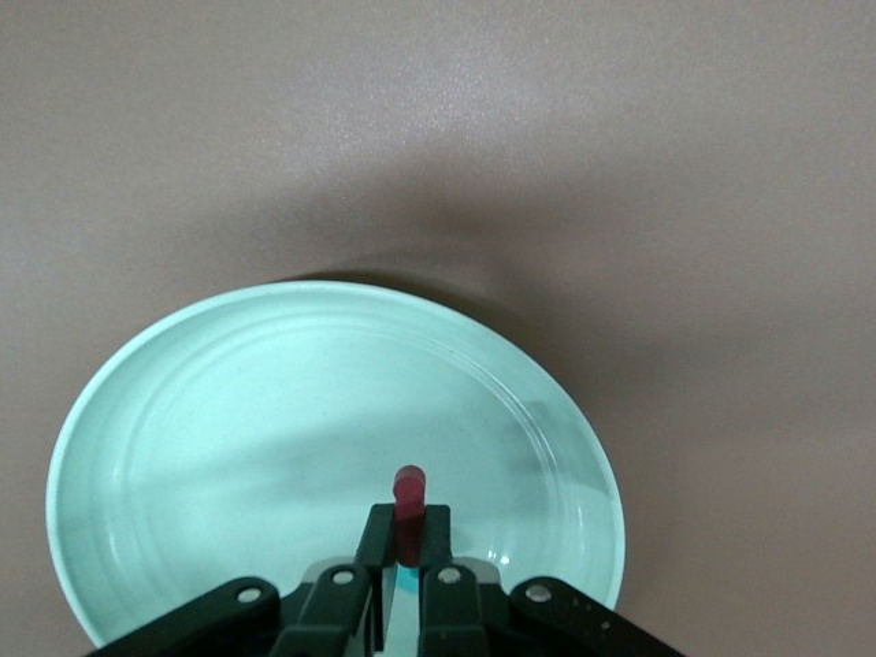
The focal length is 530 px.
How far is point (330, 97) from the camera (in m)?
0.162
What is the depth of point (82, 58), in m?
0.160
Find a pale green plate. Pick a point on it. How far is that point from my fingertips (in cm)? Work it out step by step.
Where the fingertips would meet: pixel (408, 534), depth ≈ 16.4 cm
Pale green plate: pixel (233, 445), depth ≈ 19.1 cm
Ahead = object depth - fingertip depth = 19.1 - 16.4 = 2.7 cm
Right of the fingertips ≈ -6.5 cm
Down from the fingertips ≈ -2.2 cm
Straight-line distance = √(ahead² + right² + down²) = √(2.7² + (-6.5)² + (-2.2)²) = 7.4 cm
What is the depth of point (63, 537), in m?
0.182
